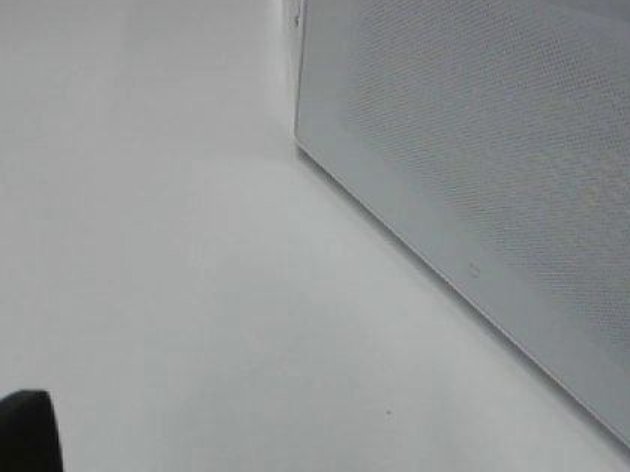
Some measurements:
(1) What's the distance from my viewpoint to the spot at pixel column 125, row 236 in m? Format: JSON
Solution: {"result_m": 0.488}
(2) what is distance between the spot at pixel column 522, row 96 and the spot at pixel column 381, row 144
Use m. Format: JSON
Solution: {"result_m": 0.124}
(3) Estimate how far from the lens the spot at pixel column 383, row 182 is. Use m. Format: JSON
Solution: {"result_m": 0.481}
(4) Tell me how far into the scene the spot at pixel column 341, row 259 sits, measured from the camera. Use m. Format: JSON
Solution: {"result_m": 0.484}
(5) Give me the depth of the spot at pixel column 381, row 144. Use m. Format: JSON
Solution: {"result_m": 0.465}
(6) In the actual world, the spot at pixel column 341, row 259 is how far from the spot at pixel column 383, row 182 in m? Format: JSON
Solution: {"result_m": 0.058}
